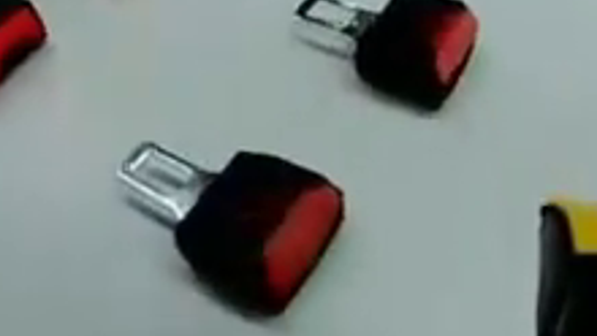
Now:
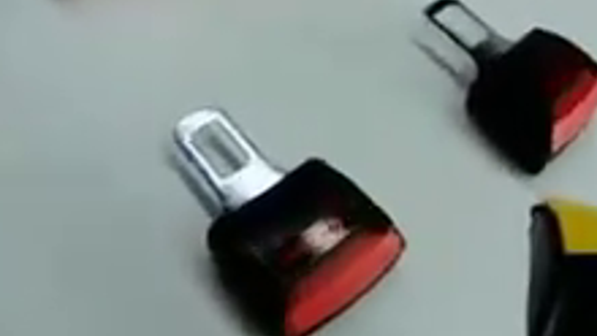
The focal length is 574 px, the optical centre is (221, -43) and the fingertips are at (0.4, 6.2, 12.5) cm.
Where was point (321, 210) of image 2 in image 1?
[264, 190]
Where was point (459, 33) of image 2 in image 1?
[332, 21]
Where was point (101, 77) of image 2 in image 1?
[42, 154]
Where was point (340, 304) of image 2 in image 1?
[309, 263]
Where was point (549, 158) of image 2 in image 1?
[445, 92]
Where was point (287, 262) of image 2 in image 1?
[251, 242]
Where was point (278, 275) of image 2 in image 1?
[247, 255]
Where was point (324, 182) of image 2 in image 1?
[257, 167]
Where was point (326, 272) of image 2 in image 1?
[288, 240]
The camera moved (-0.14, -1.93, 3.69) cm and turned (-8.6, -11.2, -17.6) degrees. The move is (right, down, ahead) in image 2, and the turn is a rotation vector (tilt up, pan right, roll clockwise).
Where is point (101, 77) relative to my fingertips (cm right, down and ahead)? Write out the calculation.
Match in image 1: (42, 154)
Lens distortion: too large to triangulate
Depth by eye ≈ 23.7 cm
Right of the camera ≈ -5.1 cm
Down from the camera ≈ 5.1 cm
From the fingertips = (right, down, depth) − fingertips = (-5.1, 5.1, 23.7) − (0.4, 6.2, 12.5) = (-5.5, -1.1, 11.2) cm
Between the fingers? no
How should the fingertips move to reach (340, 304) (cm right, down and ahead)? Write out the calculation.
Match in image 1: (309, 263)
Lens distortion: too large to triangulate
Depth by eye ≈ 14.8 cm
Right of the camera ≈ 3.6 cm
Down from the camera ≈ 10.5 cm
From the fingertips = (right, down, depth) − fingertips = (3.6, 10.5, 14.8) − (0.4, 6.2, 12.5) = (3.2, 4.3, 2.3) cm
Between the fingers? no
